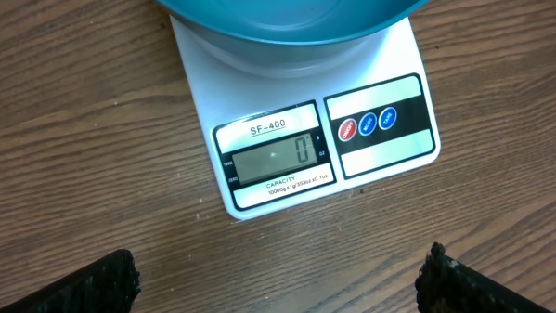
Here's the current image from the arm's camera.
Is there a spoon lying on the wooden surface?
No, there is no spoon on the wooden surface.
How far away does the white scale at (312, 151) sit from the point where this was shot, in metres?
0.196
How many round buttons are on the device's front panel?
Three buttons
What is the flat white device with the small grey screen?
It is a digital kitchen scale.
Tell me how far into the scene point (323, 75) sits, measured from the camera. Answer in metres.
0.195
In three-dimensional space, how far apart are the white scale at (312, 151) and point (327, 185), in metres?
0.024
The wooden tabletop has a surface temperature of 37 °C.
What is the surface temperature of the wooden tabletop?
The wooden tabletop's surface temperature is 37 °C.
Ranking point (275, 47) and point (240, 75) by distance from the camera, which comes out farther?
point (240, 75)
